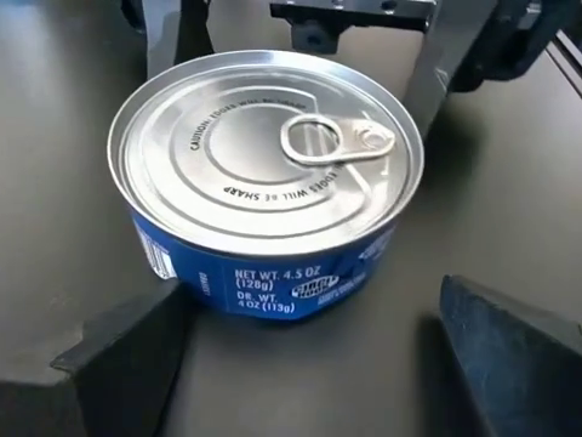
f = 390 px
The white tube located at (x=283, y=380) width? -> not in frame
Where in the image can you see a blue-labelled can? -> (x=268, y=182)
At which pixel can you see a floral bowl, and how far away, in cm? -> floral bowl not found
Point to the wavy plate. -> not in this picture
